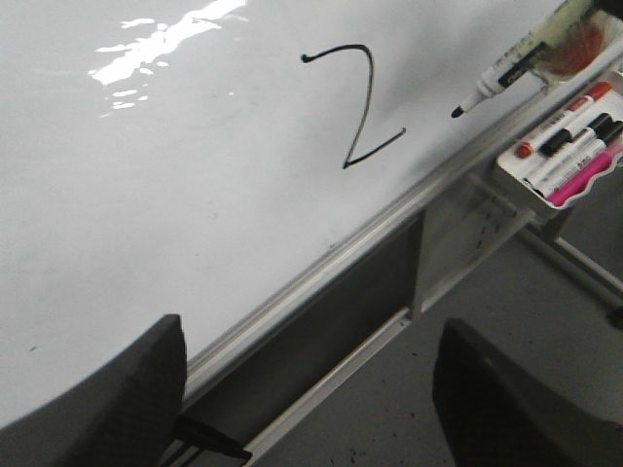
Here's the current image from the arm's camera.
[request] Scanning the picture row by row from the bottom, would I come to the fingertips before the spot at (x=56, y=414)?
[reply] No.
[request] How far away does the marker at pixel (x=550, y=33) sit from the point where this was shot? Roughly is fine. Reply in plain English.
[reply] The distance from the camera to the marker at pixel (x=550, y=33) is 23 cm.
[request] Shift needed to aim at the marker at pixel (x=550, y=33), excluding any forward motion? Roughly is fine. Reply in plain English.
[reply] For a straight-on approach to the marker at pixel (x=550, y=33), shift the end effector 11 cm to the right and 7 cm up.
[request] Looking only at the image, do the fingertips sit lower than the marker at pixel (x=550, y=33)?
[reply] Yes.
